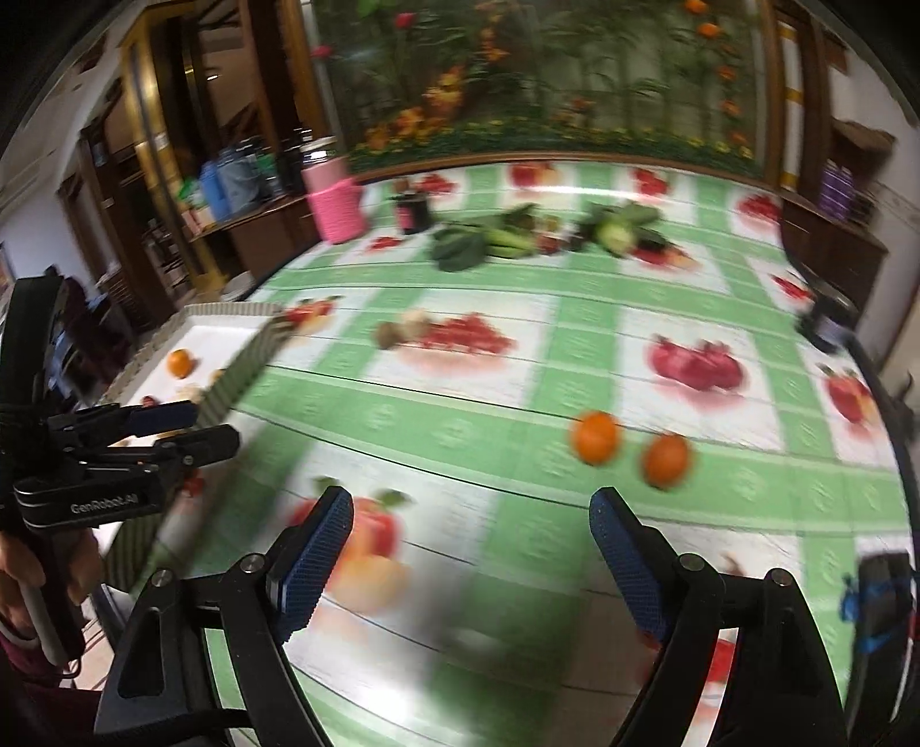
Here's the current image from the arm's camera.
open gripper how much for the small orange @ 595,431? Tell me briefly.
0.029 m, roughly.
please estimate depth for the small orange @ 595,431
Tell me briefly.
0.185 m, roughly.
